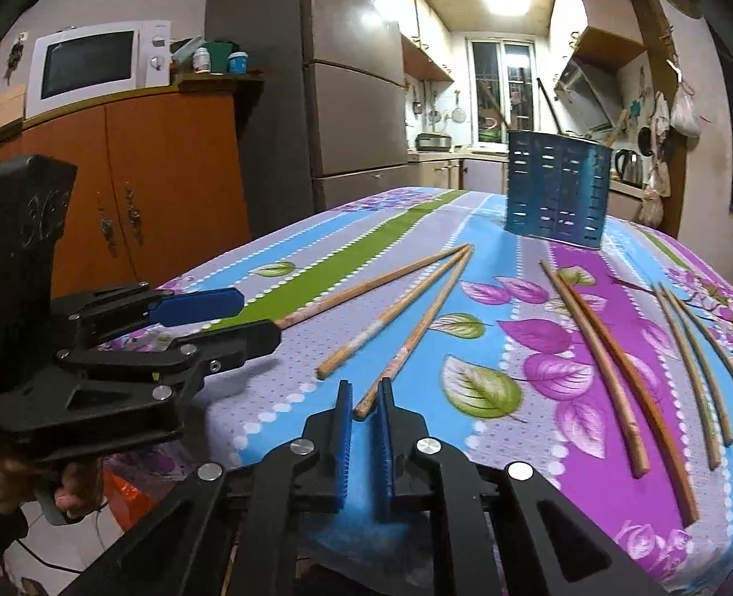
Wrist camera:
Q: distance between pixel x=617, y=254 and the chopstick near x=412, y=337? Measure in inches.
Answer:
13.2 in
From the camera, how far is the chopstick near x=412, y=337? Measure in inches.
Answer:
6.7 in
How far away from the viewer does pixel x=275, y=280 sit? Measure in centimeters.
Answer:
26.0 cm
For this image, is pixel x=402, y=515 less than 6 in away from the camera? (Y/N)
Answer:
Y
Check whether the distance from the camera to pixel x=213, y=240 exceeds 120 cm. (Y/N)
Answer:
N
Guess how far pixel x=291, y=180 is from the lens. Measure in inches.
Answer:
33.1 in
